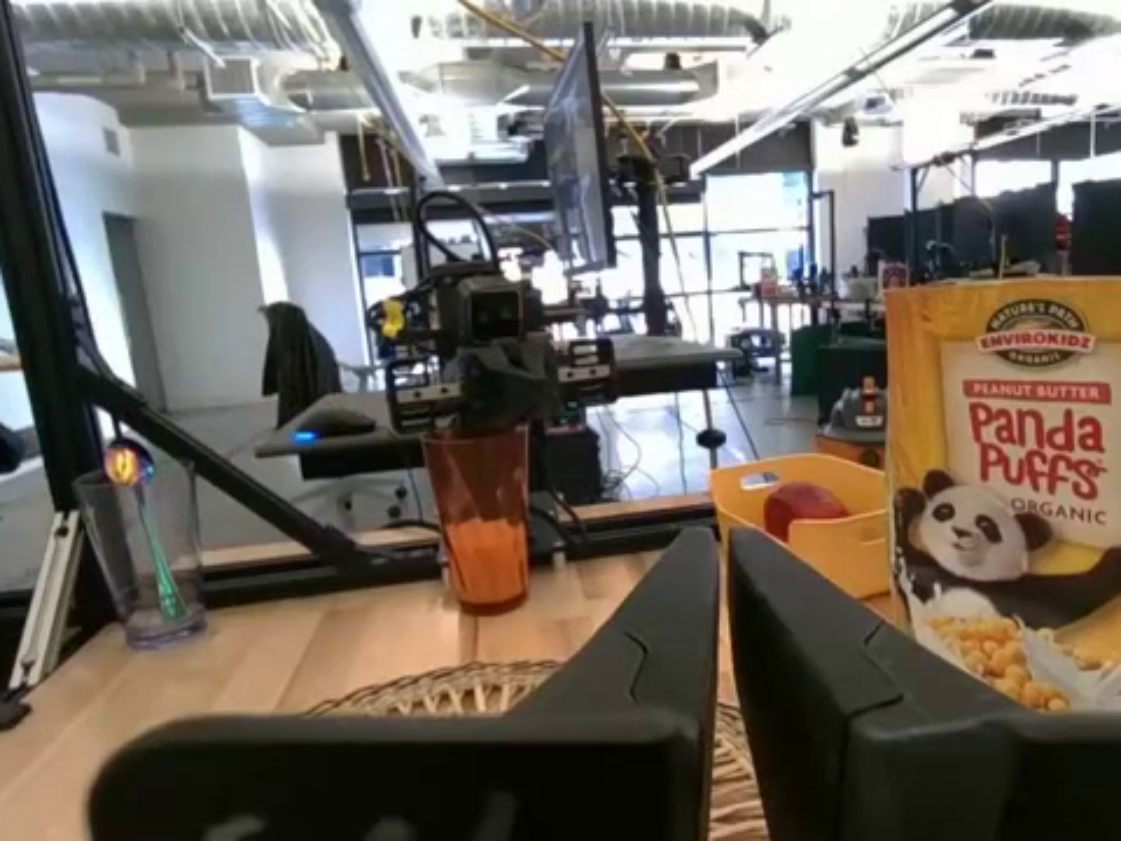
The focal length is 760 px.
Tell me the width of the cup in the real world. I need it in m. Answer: 0.070 m
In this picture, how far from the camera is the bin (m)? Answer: 0.609 m
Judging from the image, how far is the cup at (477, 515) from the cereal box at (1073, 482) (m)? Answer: 0.448 m
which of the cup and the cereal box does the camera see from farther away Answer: the cup
